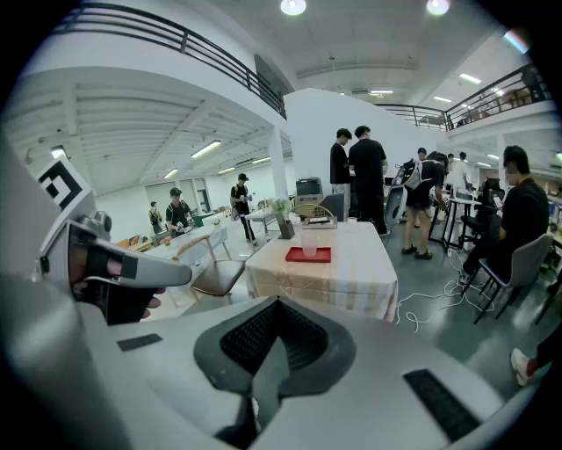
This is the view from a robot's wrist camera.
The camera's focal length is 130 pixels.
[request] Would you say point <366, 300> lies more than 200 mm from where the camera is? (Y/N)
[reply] Y
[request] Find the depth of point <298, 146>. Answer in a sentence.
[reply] Point <298, 146> lies at roughly 3181 mm from the camera.
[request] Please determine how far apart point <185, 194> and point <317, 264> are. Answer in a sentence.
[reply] From point <185, 194> to point <317, 264> it is 5867 mm.
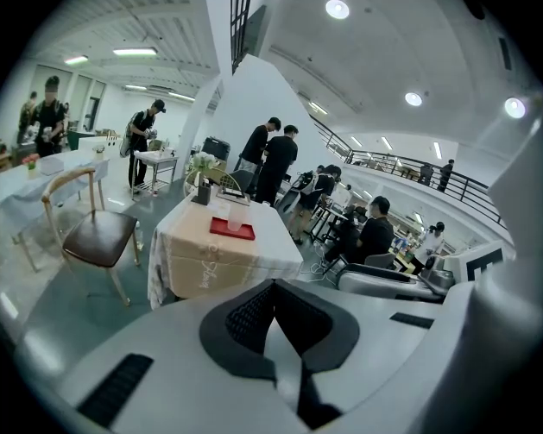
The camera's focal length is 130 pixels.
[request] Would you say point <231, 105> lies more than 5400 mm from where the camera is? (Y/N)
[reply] N
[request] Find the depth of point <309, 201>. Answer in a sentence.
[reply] Point <309, 201> lies at roughly 1948 mm from the camera.
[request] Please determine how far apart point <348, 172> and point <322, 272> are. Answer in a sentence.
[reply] From point <348, 172> to point <322, 272> it is 5118 mm.
